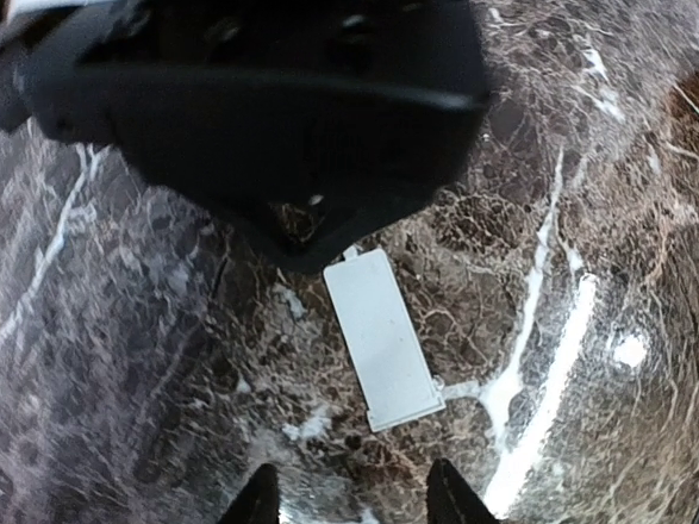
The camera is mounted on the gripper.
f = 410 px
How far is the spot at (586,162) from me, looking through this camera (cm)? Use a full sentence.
The depth of the spot at (586,162) is 14.7 centimeters.
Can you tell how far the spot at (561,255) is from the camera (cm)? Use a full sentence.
The spot at (561,255) appears at a camera distance of 14.1 centimeters.
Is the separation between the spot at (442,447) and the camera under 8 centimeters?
No
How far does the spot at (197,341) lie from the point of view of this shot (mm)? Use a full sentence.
The camera is separated from the spot at (197,341) by 152 millimeters.
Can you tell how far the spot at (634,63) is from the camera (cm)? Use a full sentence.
The spot at (634,63) lies at roughly 15.5 centimeters from the camera.
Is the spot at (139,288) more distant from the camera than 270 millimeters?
No
